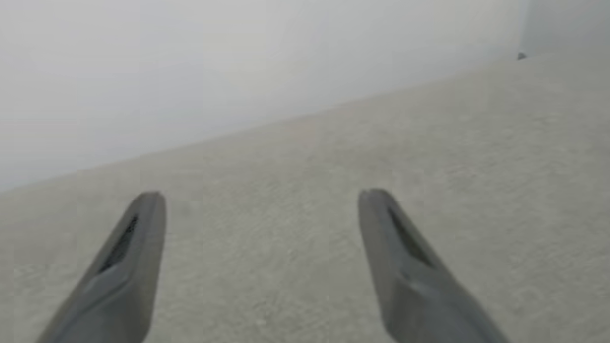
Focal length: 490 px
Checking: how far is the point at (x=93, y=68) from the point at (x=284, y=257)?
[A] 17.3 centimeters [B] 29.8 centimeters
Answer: B
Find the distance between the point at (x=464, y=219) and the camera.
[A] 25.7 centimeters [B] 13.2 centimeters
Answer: A
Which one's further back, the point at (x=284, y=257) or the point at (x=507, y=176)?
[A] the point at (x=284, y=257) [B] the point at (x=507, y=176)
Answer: B
